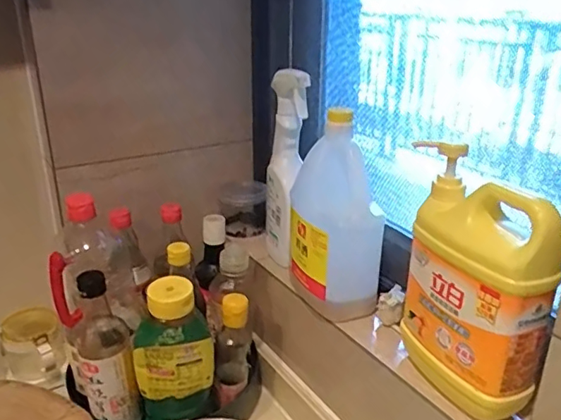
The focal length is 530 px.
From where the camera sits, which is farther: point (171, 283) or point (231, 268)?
point (231, 268)

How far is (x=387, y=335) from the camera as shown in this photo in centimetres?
65.5

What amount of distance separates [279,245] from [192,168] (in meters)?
0.216

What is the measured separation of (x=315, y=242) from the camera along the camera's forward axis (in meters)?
0.627

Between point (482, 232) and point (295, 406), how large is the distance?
0.421 m

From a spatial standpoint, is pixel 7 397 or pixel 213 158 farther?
pixel 213 158

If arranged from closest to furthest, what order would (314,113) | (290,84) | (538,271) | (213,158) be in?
1. (538,271)
2. (290,84)
3. (314,113)
4. (213,158)

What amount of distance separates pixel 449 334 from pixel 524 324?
2.97 inches

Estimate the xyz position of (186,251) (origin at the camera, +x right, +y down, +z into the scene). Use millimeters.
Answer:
(-123, 55, 691)

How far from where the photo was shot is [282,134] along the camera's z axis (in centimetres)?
73.4

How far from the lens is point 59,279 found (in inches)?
26.84

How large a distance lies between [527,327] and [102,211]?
2.093 feet

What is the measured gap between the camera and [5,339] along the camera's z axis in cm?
76.9

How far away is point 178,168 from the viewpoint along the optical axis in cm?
86.1

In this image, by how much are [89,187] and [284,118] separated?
0.311m

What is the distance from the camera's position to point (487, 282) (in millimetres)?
452

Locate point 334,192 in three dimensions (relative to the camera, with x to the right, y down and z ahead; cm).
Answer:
(6.4, -2.1, 62.3)

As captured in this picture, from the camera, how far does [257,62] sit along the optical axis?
82.6cm

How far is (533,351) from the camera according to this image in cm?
46.5

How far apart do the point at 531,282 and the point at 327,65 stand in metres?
0.520

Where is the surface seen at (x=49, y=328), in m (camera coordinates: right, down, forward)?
(-0.357, 0.184, 0.818)

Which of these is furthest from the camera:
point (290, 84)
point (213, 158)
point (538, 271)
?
point (213, 158)

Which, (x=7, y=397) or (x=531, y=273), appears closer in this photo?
(x=531, y=273)
